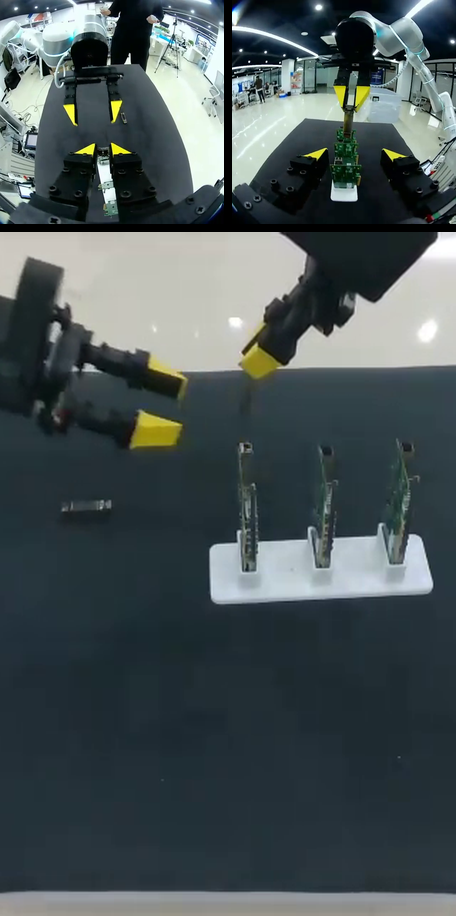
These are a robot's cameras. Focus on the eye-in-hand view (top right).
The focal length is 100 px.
Relative to the camera, the optical module at (347, 123) sits at a depth of 16 centimetres.
The distance from the camera to pixel (323, 53) is 480 centimetres.
Of the two, pixel (411, 115) and pixel (390, 146), the farther is pixel (411, 115).
The distance between the lens and pixel (421, 164) is 64 centimetres.
The estimated distance from pixel (403, 90) to the optical module at (347, 123) is 569 centimetres.
Measured from the camera, pixel (380, 42) is 25 centimetres away.
Given pixel (403, 90) and pixel (386, 127), the farther one from the lens is pixel (403, 90).
